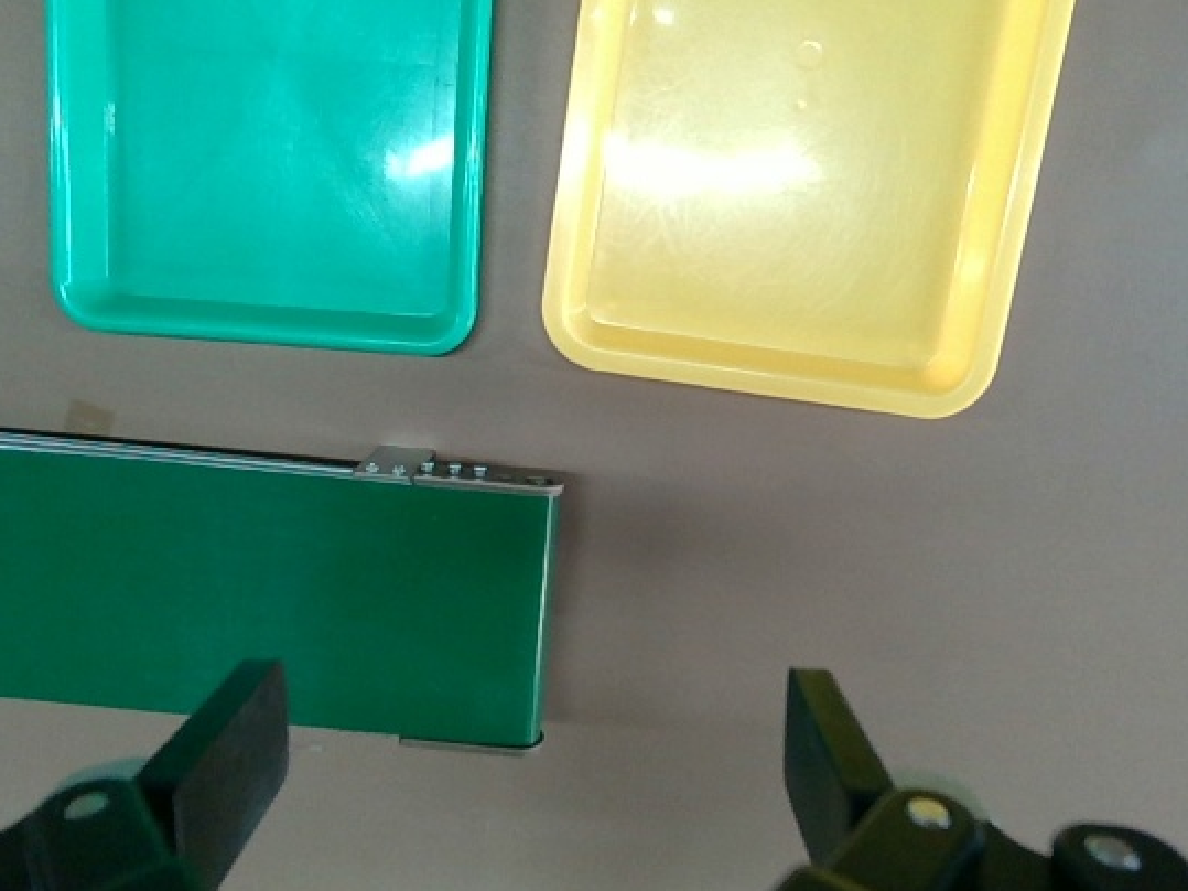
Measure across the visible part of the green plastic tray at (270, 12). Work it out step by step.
Physical span ≈ 25.2 cm
Edges: (49, 98), (486, 98)
Span in pixels = 486 − 49 = 437 px
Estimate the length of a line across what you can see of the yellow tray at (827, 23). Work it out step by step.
Physical span ≈ 26.4 cm
Edges: (573, 71), (1045, 134)
Span in pixels = √((1045 − 573)² + (134 − 71)²) = 476 px
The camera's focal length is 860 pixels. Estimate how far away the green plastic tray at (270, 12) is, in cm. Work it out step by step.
Depth = focal length × physical span ÷ span in pixels = 860 × 25.2 ÷ 437 = 49.6 cm
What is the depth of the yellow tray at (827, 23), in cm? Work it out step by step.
Depth = focal length × physical span ÷ span in pixels = 860 × 26.4 ÷ 476 = 47.7 cm
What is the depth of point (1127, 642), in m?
0.54
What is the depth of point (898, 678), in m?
0.55
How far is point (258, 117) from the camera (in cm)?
50.7
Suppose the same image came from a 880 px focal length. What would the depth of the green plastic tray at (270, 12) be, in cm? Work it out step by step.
Depth = focal length × physical span ÷ span in pixels = 880 × 25.2 ÷ 437 = 50.7 cm
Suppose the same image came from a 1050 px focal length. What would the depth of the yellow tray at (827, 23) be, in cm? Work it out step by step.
Depth = focal length × physical span ÷ span in pixels = 1050 × 26.4 ÷ 476 = 58.2 cm
